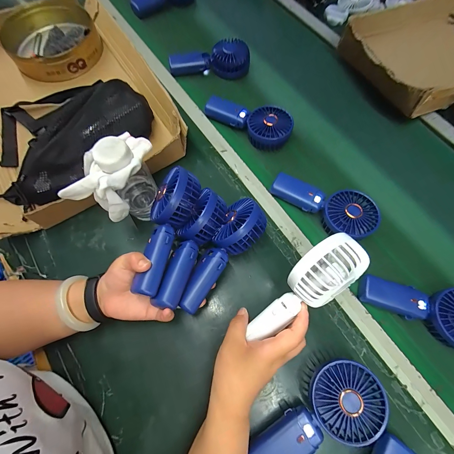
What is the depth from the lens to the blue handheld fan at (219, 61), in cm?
56.1
